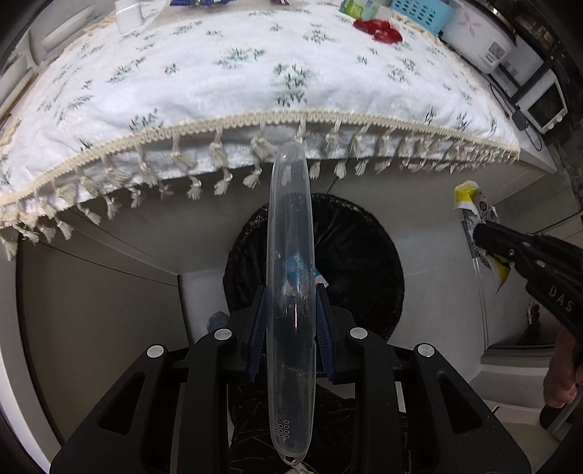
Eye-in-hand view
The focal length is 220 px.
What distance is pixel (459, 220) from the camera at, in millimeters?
1211
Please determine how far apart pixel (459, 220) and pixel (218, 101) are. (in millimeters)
1631
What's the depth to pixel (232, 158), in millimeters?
174
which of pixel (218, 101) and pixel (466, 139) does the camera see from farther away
pixel (466, 139)
